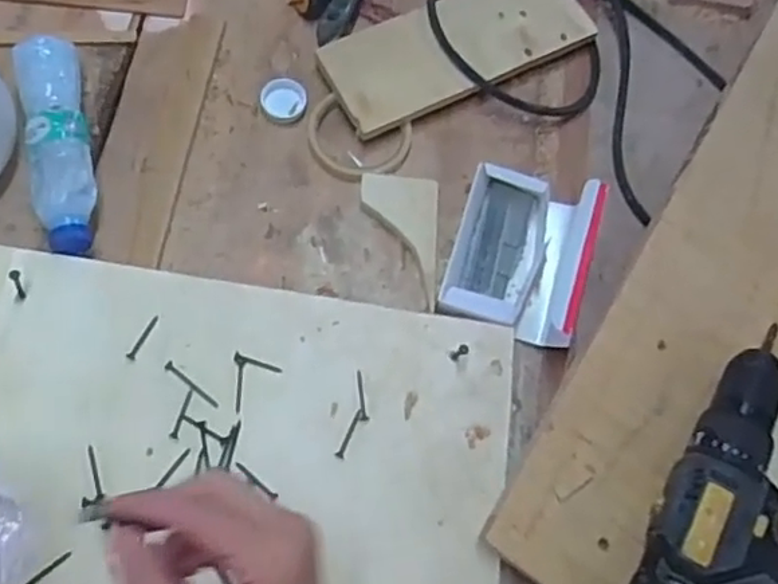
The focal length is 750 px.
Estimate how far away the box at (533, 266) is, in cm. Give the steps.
Opposite edges: (593, 178), (550, 349)
Real span ≈ 14.3 cm
Apparent span = √((593 − 550)² + (349 − 178)²) = 176 px
Distance from the camera = focal length × real span / apparent span = 750 × 14.3 / 176 = 60.9 cm
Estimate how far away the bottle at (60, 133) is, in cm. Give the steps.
Opposite edges: (42, 35), (72, 256)
Real span ≈ 18.3 cm
Apparent span = √((72 − 42)² + (256 − 35)²) = 223 px
Distance from the camera = focal length × real span / apparent span = 750 × 18.3 / 223 = 61.5 cm
